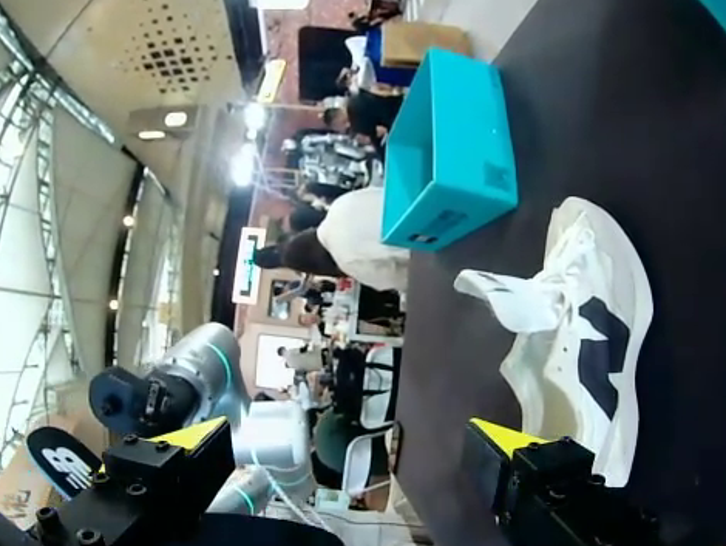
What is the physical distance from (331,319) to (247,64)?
16.759 ft

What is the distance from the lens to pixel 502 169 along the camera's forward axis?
0.453 metres

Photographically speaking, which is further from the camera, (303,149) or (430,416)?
(303,149)

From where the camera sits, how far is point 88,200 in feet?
12.829

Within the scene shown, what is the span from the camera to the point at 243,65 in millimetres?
4893

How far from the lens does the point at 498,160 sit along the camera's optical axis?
455 millimetres

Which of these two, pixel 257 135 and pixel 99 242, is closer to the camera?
pixel 99 242

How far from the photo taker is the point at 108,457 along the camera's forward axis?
0.181 ft

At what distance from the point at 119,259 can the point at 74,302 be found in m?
1.392

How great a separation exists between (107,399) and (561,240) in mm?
451

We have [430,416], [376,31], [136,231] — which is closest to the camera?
[430,416]

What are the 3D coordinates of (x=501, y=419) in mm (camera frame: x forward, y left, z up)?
(414, -207, -211)

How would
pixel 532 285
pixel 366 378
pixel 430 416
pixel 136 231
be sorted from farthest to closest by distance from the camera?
pixel 136 231 → pixel 366 378 → pixel 430 416 → pixel 532 285

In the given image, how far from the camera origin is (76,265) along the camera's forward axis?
3.722 m

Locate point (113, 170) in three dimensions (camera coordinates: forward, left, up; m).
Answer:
(4.448, 4.482, 2.013)

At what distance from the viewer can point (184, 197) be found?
19.504ft

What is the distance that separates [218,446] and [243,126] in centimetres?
660.4

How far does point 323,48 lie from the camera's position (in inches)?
181.60

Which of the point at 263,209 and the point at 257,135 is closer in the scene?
the point at 257,135

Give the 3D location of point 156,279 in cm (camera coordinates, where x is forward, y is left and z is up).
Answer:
(582.9, 429.1, -3.3)

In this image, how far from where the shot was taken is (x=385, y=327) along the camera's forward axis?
2.795 meters

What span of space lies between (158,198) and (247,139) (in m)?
2.241

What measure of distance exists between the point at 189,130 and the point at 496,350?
6738 millimetres
